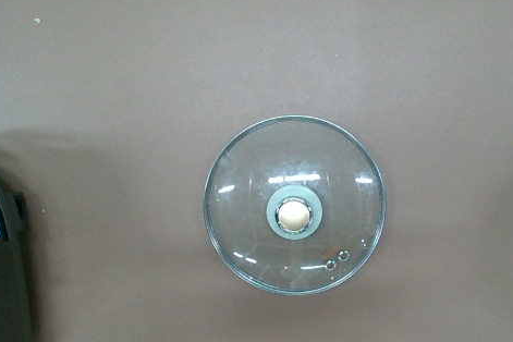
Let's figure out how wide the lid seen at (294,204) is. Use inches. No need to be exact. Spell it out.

Nine inches

